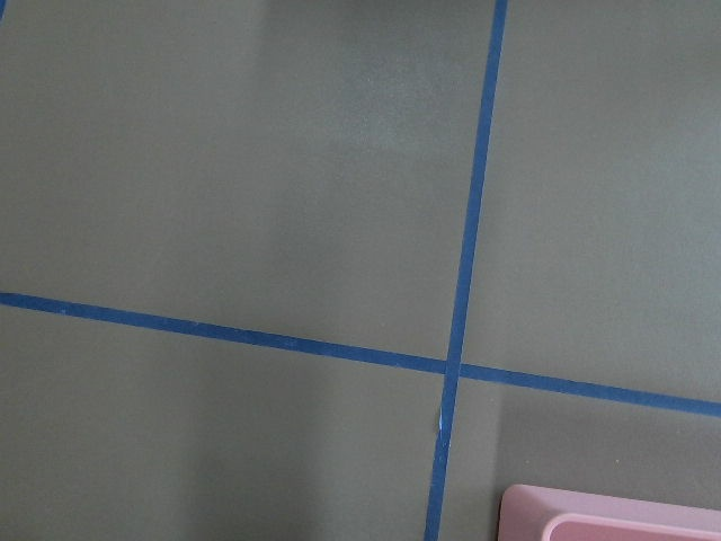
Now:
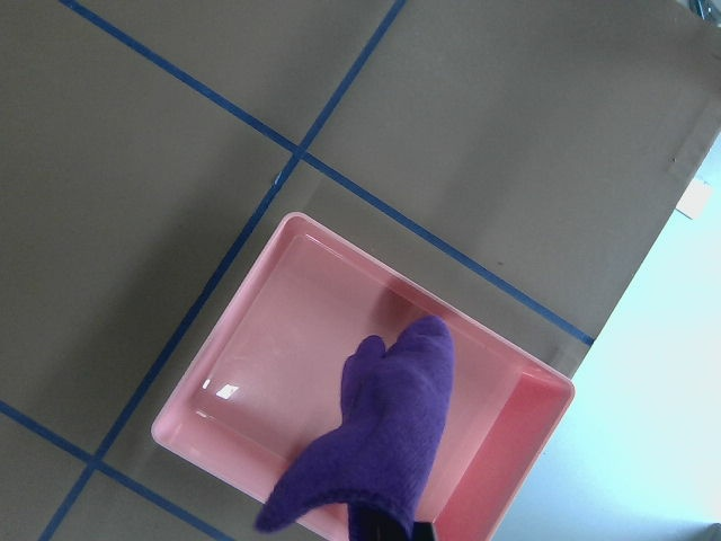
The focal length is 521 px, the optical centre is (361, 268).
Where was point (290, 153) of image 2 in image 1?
[440, 376]
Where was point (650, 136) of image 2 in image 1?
out of view
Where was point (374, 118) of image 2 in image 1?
[528, 276]
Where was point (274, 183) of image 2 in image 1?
[439, 427]
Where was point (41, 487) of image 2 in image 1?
out of view
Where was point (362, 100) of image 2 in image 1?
[501, 260]
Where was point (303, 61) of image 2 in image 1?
[402, 244]
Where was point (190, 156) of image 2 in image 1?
[311, 443]
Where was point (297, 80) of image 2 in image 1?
[406, 272]
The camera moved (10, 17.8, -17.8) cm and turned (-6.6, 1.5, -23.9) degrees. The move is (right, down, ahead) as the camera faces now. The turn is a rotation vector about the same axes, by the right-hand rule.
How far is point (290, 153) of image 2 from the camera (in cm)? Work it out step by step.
Match in image 1: (440, 376)
Lens distortion: small
Corrected for the turn = (440, 376) rotated by (6.6, -1.5, 23.9) degrees = (388, 335)
Parallax in y = 335 - 153 = 182 px
Pixels from centre = 335 - 268 = 67 px
Depth = (focal length * move down - pixels from centre * move ahead) / parallax = (521 * 17.8 - 67 * (-17.8)) / 182 = (9273.8 - (-1192.6)) / 182 = 10466.4 / 182 = 57.5 cm
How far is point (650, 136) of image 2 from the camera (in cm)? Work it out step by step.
Match in image 1: out of view, so can't triangulate
Estimated depth ~ 61.2 cm
